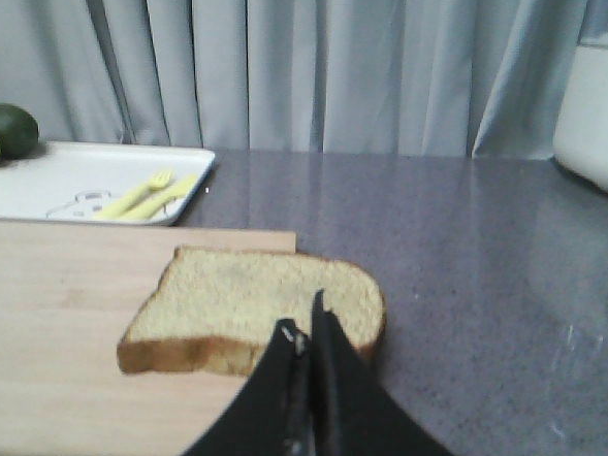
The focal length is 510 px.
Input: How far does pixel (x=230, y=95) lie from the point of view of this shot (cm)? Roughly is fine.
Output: 75
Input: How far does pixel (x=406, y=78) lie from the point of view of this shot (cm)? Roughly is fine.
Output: 73
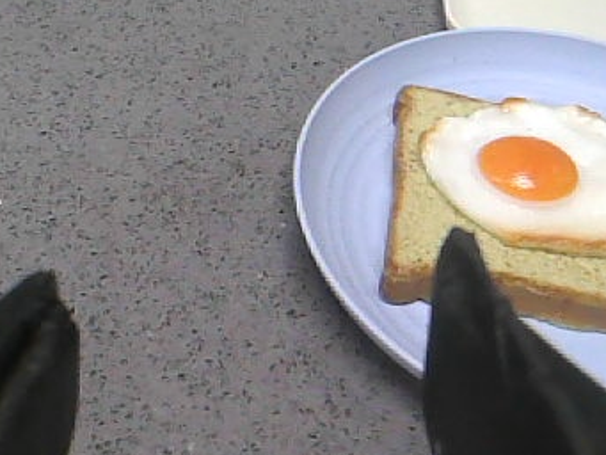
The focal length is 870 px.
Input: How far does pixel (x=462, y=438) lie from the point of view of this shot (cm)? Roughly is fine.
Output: 11
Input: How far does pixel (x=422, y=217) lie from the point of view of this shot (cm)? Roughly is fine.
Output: 36
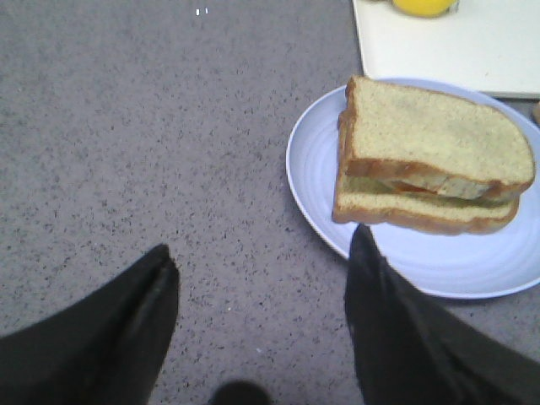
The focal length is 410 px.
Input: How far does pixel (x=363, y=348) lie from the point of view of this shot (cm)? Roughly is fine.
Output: 10
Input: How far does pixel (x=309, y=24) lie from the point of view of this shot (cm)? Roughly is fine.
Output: 51
